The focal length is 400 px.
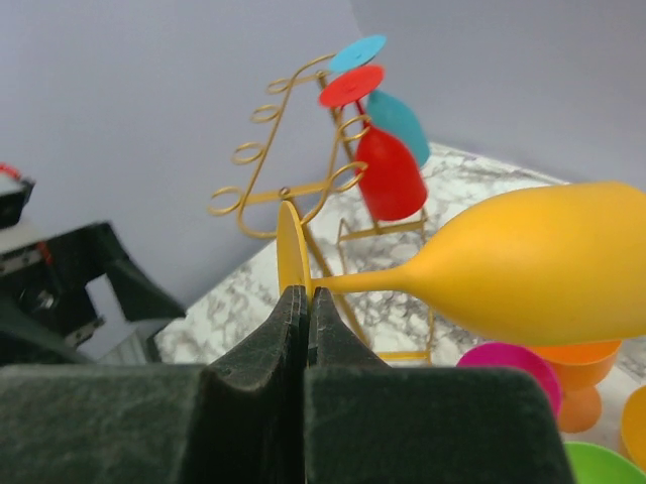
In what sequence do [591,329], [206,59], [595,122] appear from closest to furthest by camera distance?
[591,329] → [595,122] → [206,59]

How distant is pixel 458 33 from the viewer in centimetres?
63.8

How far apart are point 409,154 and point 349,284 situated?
0.336 meters

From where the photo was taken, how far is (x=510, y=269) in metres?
0.162

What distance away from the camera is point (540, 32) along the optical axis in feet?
1.739

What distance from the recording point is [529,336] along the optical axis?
171mm

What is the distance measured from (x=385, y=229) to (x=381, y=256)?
0.176 ft

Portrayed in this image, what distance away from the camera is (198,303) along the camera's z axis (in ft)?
2.669

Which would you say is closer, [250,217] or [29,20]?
[29,20]

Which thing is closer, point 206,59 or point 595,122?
point 595,122

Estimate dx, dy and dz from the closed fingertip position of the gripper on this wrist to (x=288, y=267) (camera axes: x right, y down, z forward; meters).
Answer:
(-0.011, -0.009, 0.025)

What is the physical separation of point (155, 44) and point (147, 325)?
21.41 inches

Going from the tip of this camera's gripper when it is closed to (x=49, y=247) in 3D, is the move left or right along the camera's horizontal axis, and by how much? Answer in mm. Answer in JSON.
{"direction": "left", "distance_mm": 229}

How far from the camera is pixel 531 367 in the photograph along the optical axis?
1.125 feet

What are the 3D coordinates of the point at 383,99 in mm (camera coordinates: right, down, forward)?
(73, -186, 505)

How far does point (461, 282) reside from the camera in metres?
0.168

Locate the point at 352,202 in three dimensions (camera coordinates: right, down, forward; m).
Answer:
(0.057, -0.091, 0.841)

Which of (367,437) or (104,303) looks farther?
(104,303)

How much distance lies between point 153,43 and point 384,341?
23.17 inches

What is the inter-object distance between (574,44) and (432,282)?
1.688 ft

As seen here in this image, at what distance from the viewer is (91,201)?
670 mm

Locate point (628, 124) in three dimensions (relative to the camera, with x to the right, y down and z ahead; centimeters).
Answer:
(40.2, -16.0, 52.0)

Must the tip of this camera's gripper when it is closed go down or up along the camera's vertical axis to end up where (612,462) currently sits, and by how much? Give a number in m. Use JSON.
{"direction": "down", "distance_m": 0.132}

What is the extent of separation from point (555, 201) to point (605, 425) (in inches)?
14.92

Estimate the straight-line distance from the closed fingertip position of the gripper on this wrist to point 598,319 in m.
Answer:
0.122

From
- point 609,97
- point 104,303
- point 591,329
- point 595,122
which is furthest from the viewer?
point 104,303

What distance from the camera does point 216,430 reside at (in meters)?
0.039
